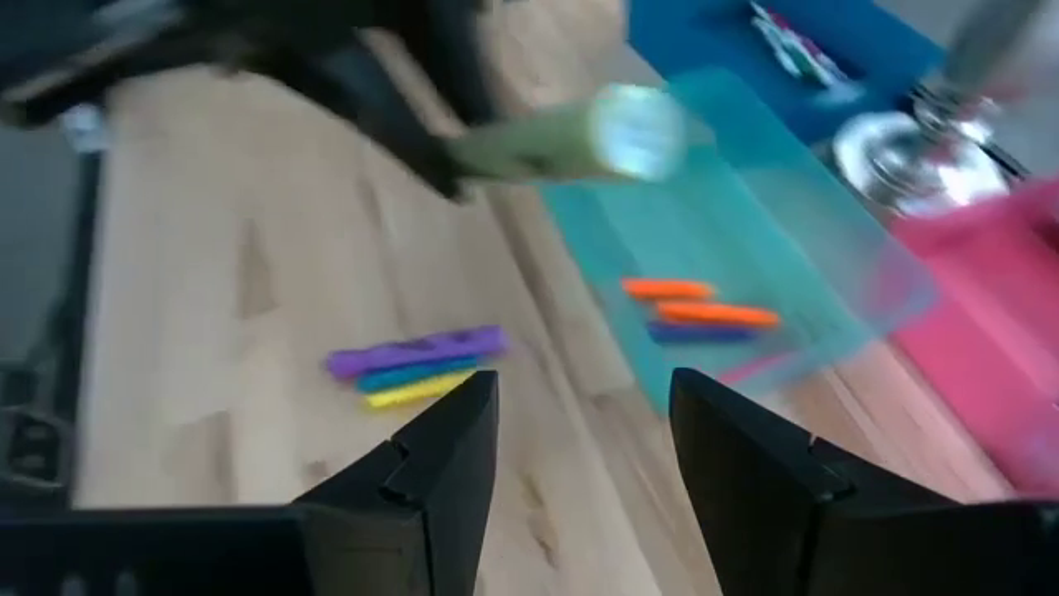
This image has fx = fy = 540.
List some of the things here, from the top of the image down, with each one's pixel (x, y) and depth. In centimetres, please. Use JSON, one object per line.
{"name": "blue plastic bin", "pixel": [879, 50], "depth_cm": 50.5}
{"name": "shiny metal stand", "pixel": [932, 161], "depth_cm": 40.2}
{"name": "teal plastic bin", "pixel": [752, 212], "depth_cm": 44.8}
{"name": "orange marker", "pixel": [639, 288], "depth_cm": 39.6}
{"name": "orange marker", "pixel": [672, 312], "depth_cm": 38.4}
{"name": "purple marker", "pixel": [661, 331], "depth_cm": 38.0}
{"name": "purple marker", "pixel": [482, 340], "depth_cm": 36.9}
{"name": "pink plastic bin", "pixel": [988, 346], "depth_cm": 31.2}
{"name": "blue marker", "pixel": [383, 379], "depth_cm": 35.9}

